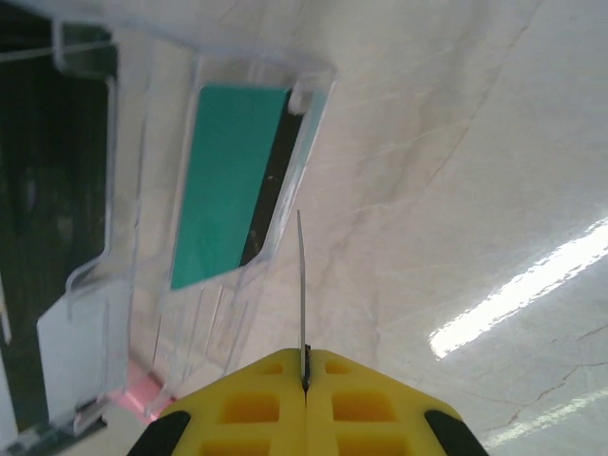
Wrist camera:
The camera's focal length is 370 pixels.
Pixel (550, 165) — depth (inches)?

About 5 in.

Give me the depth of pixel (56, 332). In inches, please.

About 6 in.

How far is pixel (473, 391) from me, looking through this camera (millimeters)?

About 193 mm.

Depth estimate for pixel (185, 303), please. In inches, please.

About 9 in.

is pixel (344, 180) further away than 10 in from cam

No.

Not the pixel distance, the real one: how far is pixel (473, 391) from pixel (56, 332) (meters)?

About 0.20 m.

